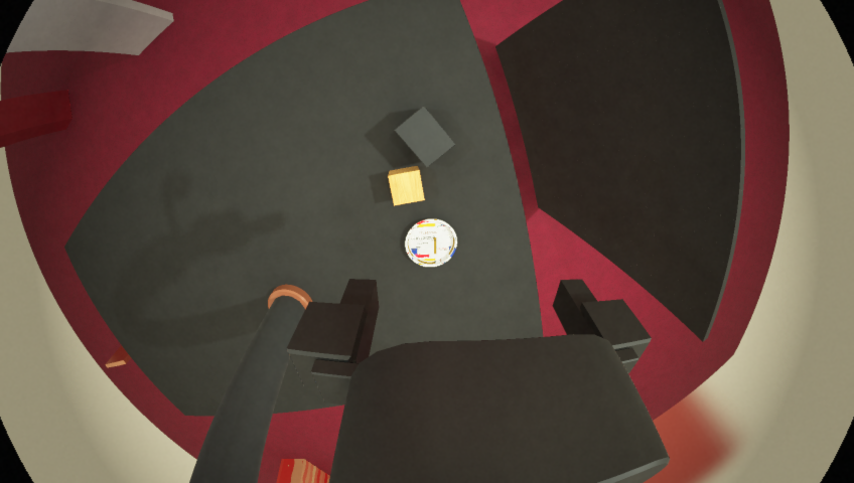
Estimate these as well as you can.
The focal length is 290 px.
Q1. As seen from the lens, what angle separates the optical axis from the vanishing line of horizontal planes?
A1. 66°

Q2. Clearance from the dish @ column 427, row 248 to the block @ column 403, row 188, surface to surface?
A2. 4.0 cm

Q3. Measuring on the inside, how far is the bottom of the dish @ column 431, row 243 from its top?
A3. 0.9 cm

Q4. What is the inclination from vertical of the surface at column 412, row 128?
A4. 90°

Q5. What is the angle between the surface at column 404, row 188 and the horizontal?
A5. 0°

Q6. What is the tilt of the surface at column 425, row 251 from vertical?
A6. 90°

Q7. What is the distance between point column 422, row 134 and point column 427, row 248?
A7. 19.4 cm

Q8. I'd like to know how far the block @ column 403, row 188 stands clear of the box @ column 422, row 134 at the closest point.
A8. 1.0 cm

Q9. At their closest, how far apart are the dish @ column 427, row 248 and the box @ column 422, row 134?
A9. 8.8 cm

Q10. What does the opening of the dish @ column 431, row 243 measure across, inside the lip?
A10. 7.7 cm

